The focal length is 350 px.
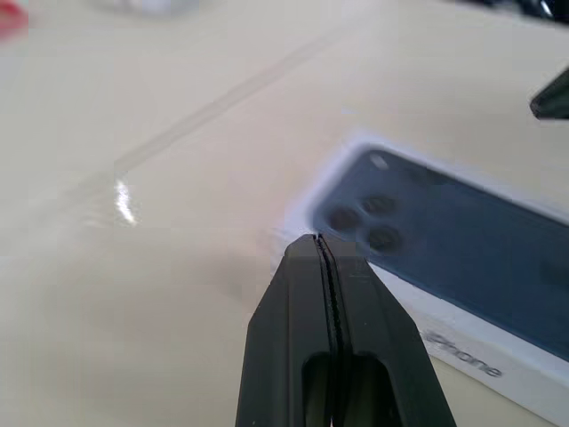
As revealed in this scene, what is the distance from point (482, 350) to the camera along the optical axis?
11.6cm

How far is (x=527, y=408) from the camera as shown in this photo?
120 mm

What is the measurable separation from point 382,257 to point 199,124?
0.558ft

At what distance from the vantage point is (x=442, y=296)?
0.120 meters

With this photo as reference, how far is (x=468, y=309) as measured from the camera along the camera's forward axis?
119 mm

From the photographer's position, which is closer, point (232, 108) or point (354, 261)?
point (354, 261)

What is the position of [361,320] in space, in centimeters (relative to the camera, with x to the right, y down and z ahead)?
(1.4, 1.9, 6.2)

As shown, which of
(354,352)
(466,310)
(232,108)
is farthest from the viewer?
(232,108)

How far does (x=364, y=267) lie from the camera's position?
0.075 meters

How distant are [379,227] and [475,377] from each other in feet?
0.206

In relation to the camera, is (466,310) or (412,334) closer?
(412,334)

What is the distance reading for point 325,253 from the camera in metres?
0.080

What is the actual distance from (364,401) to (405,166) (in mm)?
122

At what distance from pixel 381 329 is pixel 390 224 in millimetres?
79

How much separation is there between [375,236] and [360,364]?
79 mm

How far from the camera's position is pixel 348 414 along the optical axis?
0.062 metres

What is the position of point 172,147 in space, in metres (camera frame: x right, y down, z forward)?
(-0.073, -0.044, 0.226)

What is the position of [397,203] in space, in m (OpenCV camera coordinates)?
(0.046, -0.005, 0.144)

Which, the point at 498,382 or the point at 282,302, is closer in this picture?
the point at 282,302

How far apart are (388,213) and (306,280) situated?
0.079 metres

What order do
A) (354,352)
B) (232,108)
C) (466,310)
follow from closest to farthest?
(354,352)
(466,310)
(232,108)

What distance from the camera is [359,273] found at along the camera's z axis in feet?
0.238

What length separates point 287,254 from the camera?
82 millimetres
